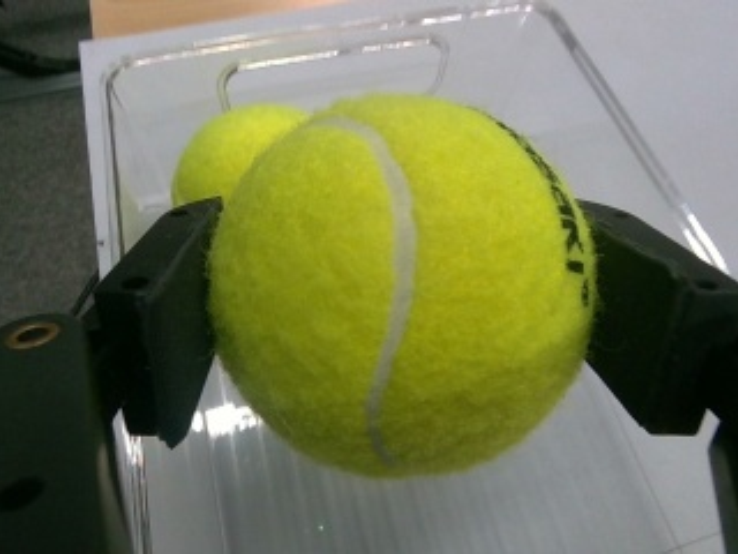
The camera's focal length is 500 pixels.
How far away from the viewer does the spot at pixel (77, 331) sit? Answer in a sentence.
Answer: The photo places the spot at pixel (77, 331) at a depth of 7.4 cm.
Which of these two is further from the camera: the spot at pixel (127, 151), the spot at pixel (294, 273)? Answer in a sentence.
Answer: Of the spot at pixel (127, 151) and the spot at pixel (294, 273), the more remote from the camera is the spot at pixel (127, 151).
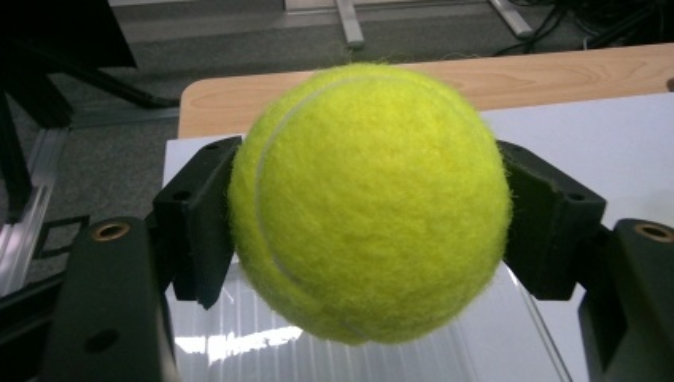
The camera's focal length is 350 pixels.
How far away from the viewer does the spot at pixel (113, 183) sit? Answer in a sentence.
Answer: The photo places the spot at pixel (113, 183) at a depth of 104.8 cm.
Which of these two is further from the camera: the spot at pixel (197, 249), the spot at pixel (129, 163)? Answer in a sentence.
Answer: Of the spot at pixel (197, 249) and the spot at pixel (129, 163), the more remote from the camera is the spot at pixel (129, 163).
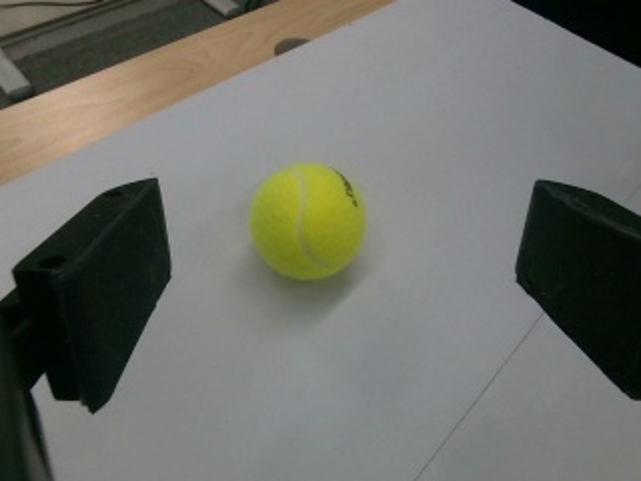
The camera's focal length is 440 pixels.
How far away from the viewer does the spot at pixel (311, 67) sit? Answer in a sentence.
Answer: The photo places the spot at pixel (311, 67) at a depth of 38.9 cm.
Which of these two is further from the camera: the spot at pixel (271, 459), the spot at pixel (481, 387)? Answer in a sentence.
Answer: Of the spot at pixel (271, 459) and the spot at pixel (481, 387), the more remote from the camera is the spot at pixel (481, 387).
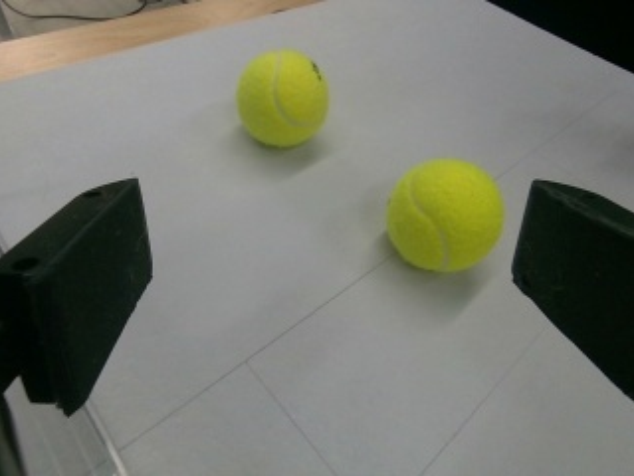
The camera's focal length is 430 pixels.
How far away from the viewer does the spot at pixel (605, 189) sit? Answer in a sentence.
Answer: The photo places the spot at pixel (605, 189) at a depth of 35.5 cm.
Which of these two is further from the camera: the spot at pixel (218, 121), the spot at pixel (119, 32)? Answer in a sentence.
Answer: Of the spot at pixel (218, 121) and the spot at pixel (119, 32), the more remote from the camera is the spot at pixel (119, 32).
